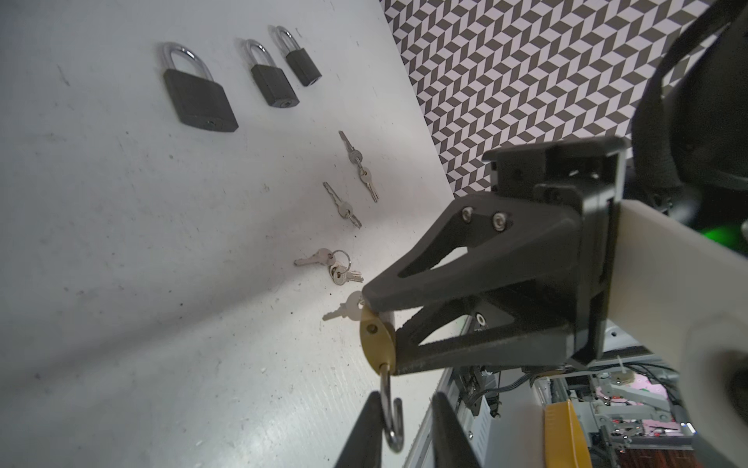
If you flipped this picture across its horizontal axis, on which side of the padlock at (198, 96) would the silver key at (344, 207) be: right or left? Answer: right
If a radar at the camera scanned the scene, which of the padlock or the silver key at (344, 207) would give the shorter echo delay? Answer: the padlock
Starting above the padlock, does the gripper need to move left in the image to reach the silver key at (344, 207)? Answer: no
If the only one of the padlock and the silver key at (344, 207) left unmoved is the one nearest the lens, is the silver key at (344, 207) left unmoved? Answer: no
